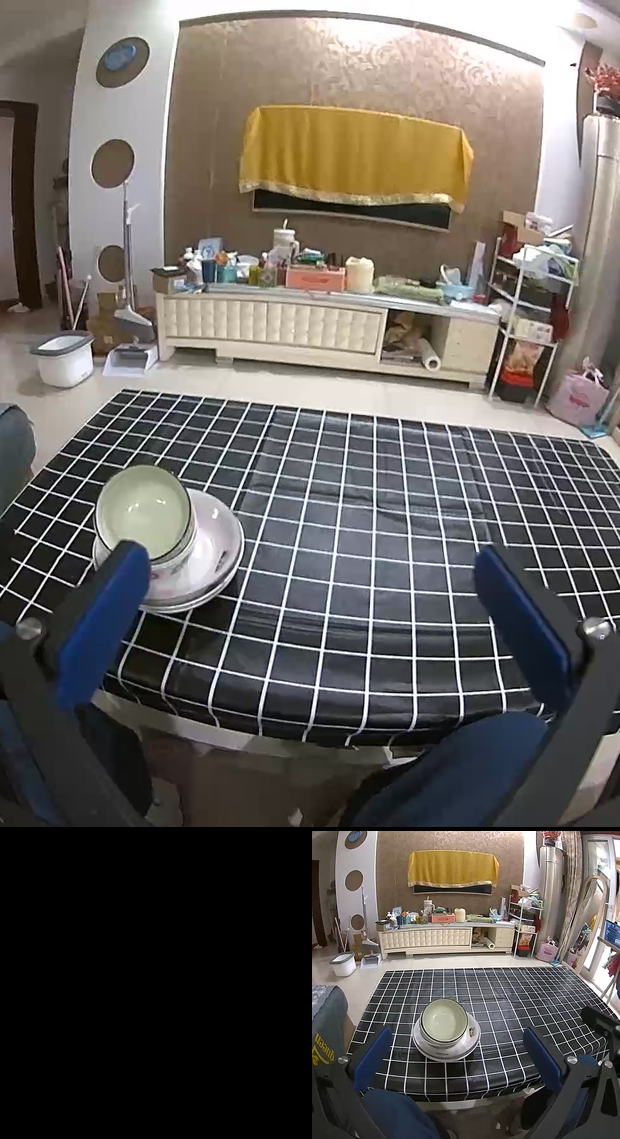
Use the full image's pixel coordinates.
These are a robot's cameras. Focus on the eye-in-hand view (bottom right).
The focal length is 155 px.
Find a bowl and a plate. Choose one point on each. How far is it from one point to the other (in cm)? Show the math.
Bowl: pixel (444, 1022), depth ≈ 34.1 cm
Plate: pixel (450, 1053), depth ≈ 33.1 cm
Offset across the image ≈ 7.5 cm
Depth offset = 34.1 − 33.1 = 1.0 cm
Distance = √(offset across the image² + depth offset²) = √(7.5² + 1.0²) = 7.6 cm
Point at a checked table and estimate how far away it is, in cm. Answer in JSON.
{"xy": [503, 1013], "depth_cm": 52.3}
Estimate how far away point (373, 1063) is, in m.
0.081
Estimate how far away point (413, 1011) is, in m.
0.522
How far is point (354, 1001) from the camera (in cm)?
114.1
